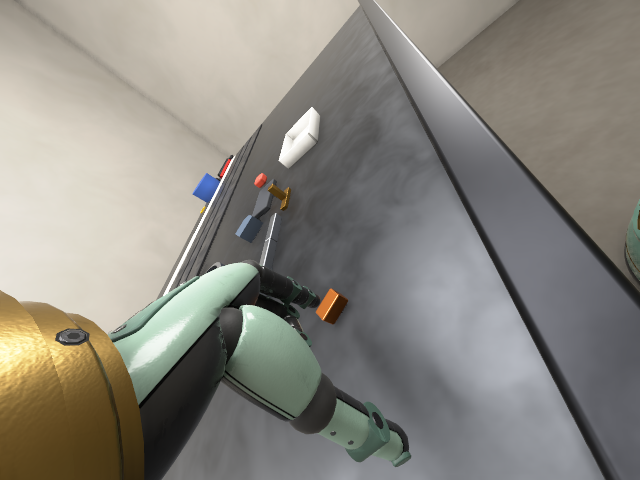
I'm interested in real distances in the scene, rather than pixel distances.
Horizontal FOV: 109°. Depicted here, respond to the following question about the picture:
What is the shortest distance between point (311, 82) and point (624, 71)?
122.9 cm

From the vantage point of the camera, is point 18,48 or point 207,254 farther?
point 18,48

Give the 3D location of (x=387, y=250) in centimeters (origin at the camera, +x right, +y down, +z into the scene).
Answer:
(6.3, 1.0, 21.3)

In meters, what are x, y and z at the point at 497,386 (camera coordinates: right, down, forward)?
(0.092, 0.076, 0.118)

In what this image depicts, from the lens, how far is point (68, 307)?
1.208 meters

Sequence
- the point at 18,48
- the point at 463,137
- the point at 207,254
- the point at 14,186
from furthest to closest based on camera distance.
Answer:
the point at 18,48 > the point at 14,186 > the point at 207,254 > the point at 463,137

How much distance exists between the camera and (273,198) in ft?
1.695

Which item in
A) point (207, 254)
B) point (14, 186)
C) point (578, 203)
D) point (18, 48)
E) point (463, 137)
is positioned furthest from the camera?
point (18, 48)

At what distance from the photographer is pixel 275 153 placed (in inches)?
28.01

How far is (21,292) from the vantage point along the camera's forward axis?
3.661 ft

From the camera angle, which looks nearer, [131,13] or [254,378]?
[254,378]

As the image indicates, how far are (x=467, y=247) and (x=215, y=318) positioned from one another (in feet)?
0.547

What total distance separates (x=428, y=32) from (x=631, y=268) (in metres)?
1.923

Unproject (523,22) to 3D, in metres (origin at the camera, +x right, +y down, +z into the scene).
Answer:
(1.255, -1.341, 1.410)

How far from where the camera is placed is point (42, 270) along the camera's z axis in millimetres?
1195

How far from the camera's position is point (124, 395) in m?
0.039

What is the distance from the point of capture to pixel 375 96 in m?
0.394

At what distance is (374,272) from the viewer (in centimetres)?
21.1

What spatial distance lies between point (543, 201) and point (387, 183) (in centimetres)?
14.8

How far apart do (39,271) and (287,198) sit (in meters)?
1.598

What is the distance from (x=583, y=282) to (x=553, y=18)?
2068mm

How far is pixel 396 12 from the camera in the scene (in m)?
1.604
